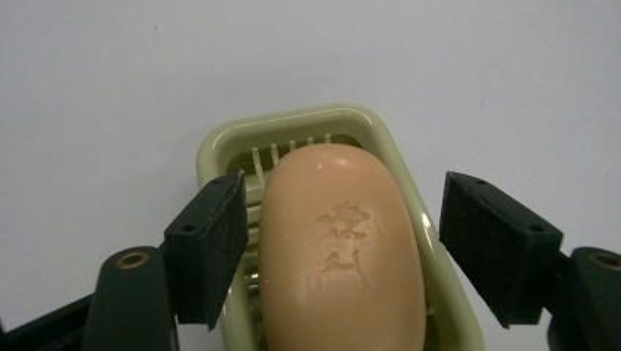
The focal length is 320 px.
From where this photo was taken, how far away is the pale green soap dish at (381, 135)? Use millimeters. 143mm
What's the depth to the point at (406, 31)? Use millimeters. 224mm
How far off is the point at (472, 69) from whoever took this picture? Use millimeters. 214mm
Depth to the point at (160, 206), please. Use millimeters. 149mm
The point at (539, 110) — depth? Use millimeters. 203mm
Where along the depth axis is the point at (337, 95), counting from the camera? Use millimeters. 191mm
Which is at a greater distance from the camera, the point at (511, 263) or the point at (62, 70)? The point at (62, 70)
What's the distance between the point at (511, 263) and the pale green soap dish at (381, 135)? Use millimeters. 84mm
